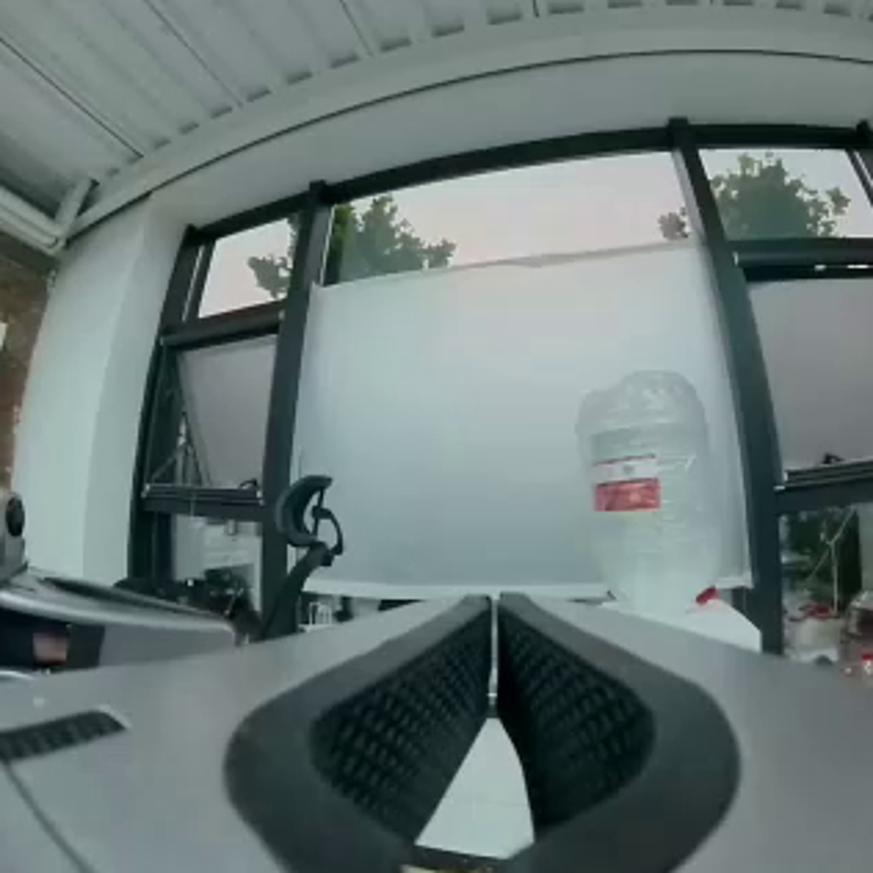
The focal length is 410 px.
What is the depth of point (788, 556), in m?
1.091
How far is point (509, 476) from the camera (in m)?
1.276
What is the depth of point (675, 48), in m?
1.158
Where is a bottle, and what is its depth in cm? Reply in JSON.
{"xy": [642, 429], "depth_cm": 70.9}
